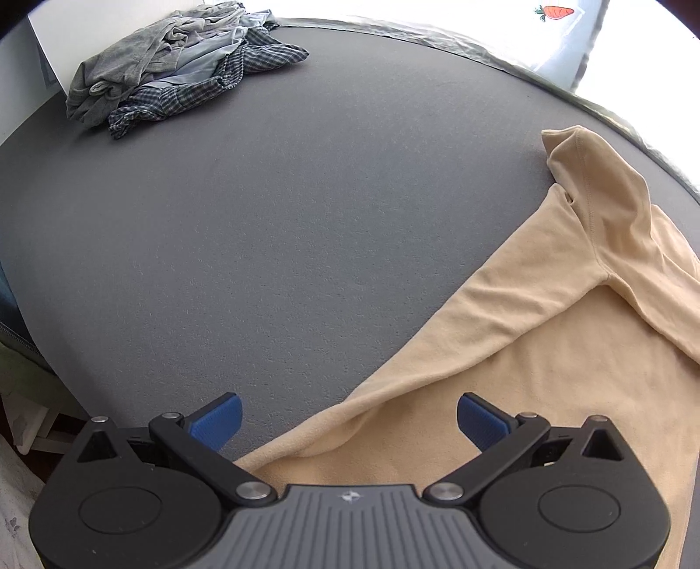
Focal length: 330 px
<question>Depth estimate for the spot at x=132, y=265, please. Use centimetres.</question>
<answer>Looks like 23.7 centimetres.</answer>
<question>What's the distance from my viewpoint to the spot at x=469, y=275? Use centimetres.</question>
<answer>About 23.2 centimetres from the camera.</answer>
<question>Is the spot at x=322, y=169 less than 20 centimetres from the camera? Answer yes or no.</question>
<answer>no</answer>
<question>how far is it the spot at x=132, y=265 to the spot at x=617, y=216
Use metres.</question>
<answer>Roughly 0.451 metres in a straight line.</answer>
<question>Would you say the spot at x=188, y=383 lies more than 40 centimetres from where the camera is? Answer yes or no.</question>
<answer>no</answer>
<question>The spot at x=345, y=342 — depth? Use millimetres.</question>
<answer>The depth is 209 millimetres.</answer>
